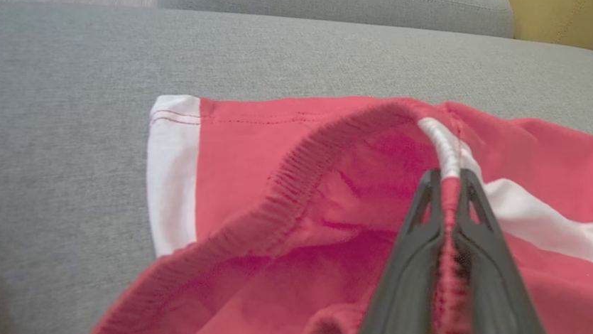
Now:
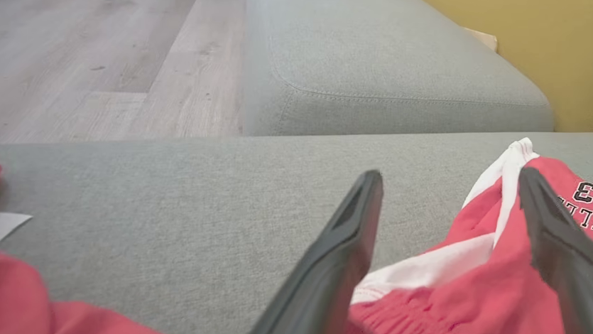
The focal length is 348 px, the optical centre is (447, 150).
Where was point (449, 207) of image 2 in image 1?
[337, 95]
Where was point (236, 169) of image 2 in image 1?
[88, 36]
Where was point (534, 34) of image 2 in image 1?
out of view
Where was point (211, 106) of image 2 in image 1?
out of view
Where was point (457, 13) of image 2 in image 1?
out of view
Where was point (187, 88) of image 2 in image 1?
out of view
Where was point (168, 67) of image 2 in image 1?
out of view
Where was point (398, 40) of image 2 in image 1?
out of view
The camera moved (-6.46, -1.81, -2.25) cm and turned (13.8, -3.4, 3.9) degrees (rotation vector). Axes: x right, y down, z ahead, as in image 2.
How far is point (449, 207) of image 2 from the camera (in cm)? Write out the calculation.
Same point in image 1: (337, 95)
Lens distortion: small
With the camera's turn undone = (337, 95) rotated by (-13.8, 3.4, -3.9) degrees = (359, 186)
Shift in x = 359 - 449 = -90 px
Pixels from centre = 359 - 447 = -88 px
Depth = (focal length * move right - pixels from centre * move ahead) / shift = (348 * (-6.46) - (-88) * (-2.25)) / (-90) = (-2248.08 - 198) / (-90) = -2446.08 / (-90) = 27.2 cm
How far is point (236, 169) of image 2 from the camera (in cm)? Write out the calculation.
Same point in image 1: (88, 36)
Lens distortion: too large to triangulate
Estimated depth ≈ 26.0 cm
